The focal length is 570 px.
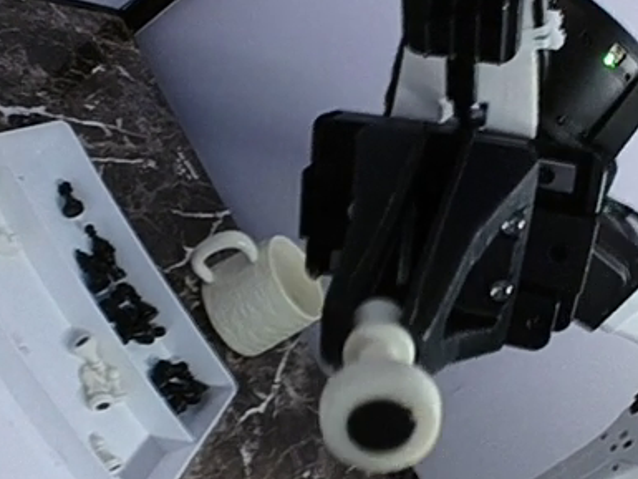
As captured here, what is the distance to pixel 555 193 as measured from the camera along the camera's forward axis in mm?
177

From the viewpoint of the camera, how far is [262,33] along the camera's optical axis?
71.4 centimetres

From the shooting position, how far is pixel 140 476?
0.353 metres

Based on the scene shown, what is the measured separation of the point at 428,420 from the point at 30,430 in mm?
308

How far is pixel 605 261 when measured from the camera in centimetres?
25.1

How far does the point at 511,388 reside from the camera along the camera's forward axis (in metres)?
0.709

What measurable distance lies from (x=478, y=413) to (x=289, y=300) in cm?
37.3

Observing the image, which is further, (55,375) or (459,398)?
(459,398)

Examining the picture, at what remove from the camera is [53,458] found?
0.310m

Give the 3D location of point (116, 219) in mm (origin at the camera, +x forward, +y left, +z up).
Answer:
(436, 161, 16)

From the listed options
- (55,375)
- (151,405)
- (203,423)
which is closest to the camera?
(55,375)

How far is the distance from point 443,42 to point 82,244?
0.360 m

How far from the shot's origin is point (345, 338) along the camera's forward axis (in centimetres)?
11.2

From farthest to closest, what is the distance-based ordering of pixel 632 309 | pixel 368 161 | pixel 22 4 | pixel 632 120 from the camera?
pixel 22 4
pixel 632 309
pixel 632 120
pixel 368 161

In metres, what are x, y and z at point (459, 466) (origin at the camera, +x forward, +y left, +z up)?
(0.754, -0.201, -0.324)

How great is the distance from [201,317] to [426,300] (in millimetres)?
439

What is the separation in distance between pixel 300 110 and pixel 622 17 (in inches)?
16.69

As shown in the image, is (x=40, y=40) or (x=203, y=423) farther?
(x=40, y=40)

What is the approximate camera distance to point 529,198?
0.515 ft

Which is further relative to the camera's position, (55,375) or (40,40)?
(40,40)

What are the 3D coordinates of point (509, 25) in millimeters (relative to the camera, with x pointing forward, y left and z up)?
(144, -53, 59)

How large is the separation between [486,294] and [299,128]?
0.586 meters

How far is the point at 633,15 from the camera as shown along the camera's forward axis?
57.9 centimetres
